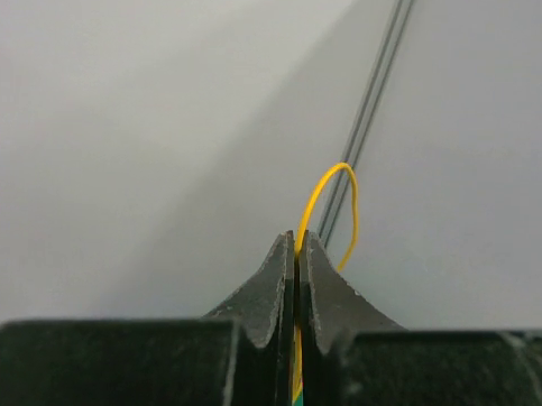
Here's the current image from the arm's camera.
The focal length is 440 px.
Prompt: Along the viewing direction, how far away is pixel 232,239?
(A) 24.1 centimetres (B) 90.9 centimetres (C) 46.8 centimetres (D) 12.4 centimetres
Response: B

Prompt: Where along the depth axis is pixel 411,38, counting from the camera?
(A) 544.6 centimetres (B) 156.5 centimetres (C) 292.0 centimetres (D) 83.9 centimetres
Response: D

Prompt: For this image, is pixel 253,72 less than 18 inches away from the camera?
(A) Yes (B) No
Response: B

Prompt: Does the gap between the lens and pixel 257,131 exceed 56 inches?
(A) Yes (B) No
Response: B

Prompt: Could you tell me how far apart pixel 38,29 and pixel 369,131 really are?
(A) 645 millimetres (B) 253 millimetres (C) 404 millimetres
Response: A

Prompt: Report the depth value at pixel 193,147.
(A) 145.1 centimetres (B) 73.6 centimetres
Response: B

